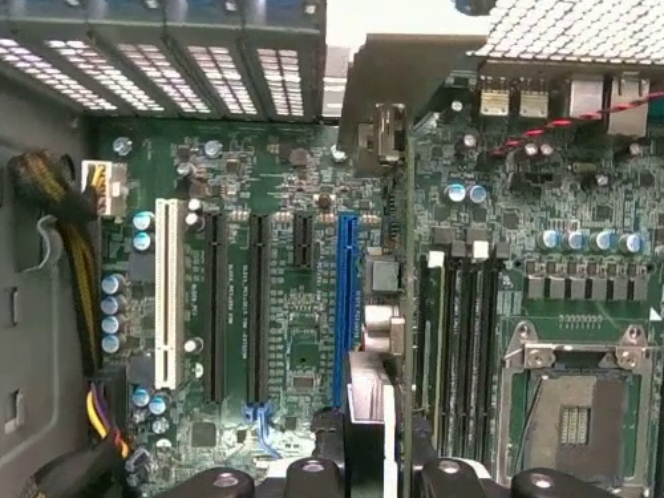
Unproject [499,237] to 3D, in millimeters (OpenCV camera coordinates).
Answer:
(80, -6, 249)

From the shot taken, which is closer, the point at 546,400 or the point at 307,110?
the point at 307,110

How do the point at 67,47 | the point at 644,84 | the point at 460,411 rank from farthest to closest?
the point at 460,411 > the point at 644,84 > the point at 67,47

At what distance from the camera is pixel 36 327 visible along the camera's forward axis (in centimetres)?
20.5

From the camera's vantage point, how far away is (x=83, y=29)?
0.469 feet

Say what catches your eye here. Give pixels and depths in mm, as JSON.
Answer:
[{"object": "open CPU socket", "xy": [582, 408], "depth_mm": 252}, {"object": "gpu", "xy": [373, 440], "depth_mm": 117}]

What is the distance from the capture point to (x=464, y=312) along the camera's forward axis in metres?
0.246

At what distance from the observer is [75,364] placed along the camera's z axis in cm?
23.3

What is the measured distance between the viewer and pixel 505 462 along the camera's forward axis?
250 millimetres

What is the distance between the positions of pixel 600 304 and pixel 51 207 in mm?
242

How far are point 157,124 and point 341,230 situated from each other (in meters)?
0.098

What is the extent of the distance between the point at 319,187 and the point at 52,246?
115 mm

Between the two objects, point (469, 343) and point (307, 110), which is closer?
point (307, 110)

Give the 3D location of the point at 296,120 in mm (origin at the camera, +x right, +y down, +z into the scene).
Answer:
(-16, -59, 242)

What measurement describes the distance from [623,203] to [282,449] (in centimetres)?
20.3

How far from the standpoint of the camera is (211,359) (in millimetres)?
240

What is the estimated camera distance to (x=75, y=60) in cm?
16.8

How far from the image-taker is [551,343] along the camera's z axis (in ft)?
0.821
